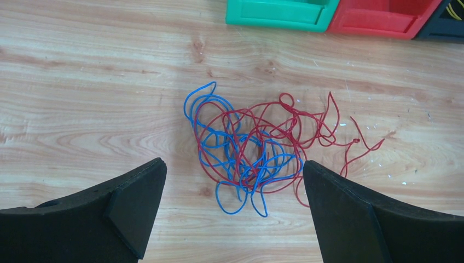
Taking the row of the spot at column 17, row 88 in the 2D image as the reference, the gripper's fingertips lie below it.
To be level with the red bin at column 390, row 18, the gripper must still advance 20.4 centimeters.
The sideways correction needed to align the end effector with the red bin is 18.1 centimeters right.
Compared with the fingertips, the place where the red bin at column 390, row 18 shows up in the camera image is higher.
